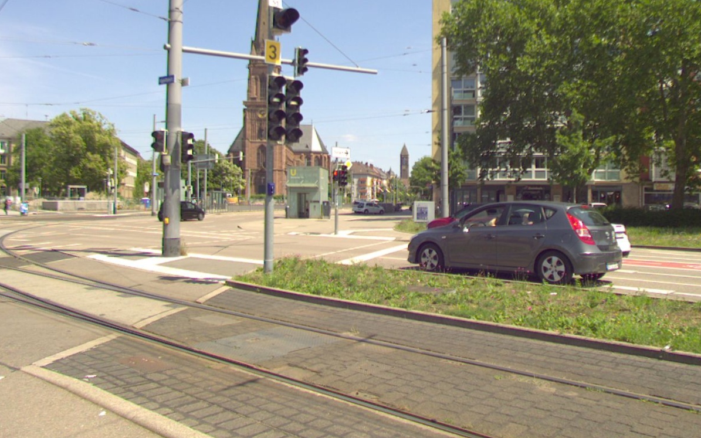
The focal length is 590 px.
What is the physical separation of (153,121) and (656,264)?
48070 mm

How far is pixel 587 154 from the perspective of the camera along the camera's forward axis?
25.7 meters

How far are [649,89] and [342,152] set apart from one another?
56.9 ft

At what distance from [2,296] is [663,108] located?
34444mm

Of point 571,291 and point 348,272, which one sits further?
point 348,272

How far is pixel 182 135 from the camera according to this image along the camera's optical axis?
14.9 meters

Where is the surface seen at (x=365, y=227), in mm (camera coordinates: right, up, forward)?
(1020, -494, 36865)

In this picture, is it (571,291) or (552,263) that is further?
(552,263)

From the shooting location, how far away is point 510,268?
1045 cm

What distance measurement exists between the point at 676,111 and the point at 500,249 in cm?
3301

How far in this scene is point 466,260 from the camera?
437 inches

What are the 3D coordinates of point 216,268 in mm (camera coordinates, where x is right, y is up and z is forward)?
(-2902, -1045, 12990)

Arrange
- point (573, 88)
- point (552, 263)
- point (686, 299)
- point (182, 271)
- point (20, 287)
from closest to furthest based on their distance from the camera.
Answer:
point (686, 299)
point (552, 263)
point (20, 287)
point (182, 271)
point (573, 88)

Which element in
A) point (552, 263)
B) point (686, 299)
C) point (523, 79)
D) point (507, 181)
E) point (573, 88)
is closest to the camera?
point (686, 299)

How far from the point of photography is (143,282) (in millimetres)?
11076

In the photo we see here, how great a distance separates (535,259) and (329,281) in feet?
11.8

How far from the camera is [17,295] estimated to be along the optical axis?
9.67 meters

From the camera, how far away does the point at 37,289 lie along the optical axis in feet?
33.4

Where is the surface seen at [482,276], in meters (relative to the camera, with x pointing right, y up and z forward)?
(2.35, -0.99, 10.31)

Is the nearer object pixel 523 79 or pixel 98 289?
pixel 98 289

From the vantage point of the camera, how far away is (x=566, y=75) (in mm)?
34055

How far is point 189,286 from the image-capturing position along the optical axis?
10.3m

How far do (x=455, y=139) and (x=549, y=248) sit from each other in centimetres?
3858
